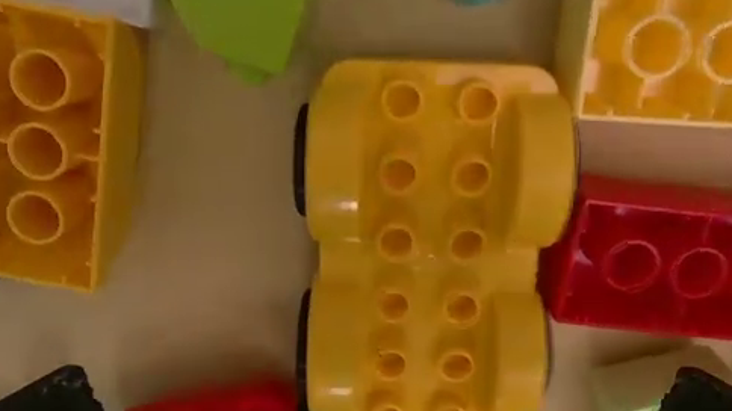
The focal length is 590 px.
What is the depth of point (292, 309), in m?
0.169
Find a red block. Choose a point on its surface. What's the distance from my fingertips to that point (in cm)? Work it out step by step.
Where the fingertips would meet: pixel (377, 401), depth ≈ 9.5 cm
Red block: pixel (694, 274), depth ≈ 14.0 cm
Ahead = object depth - fingertip depth = 14.0 - 9.5 = 4.5 cm
Right of the fingertips ≈ 7.6 cm
Down from the fingertips ≈ -1.4 cm
Straight-line distance = √(ahead² + right² + down²) = √(4.5² + 7.6² + (-1.4)²) = 8.9 cm
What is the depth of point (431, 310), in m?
0.141
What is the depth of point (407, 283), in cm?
14.0
